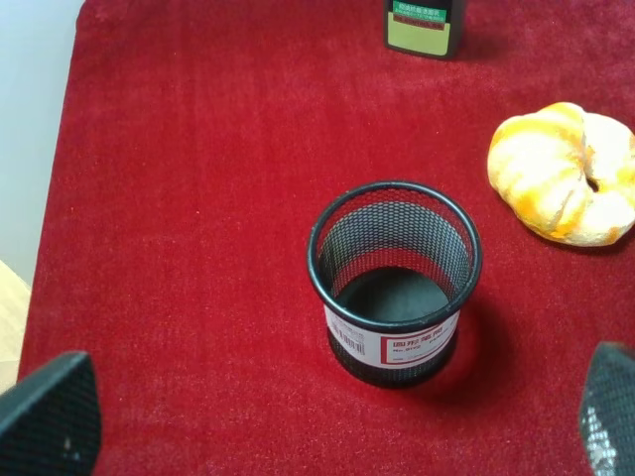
### What is the distance that the fingertips are from the cup seen at (x=394, y=288)?
11.0 inches.

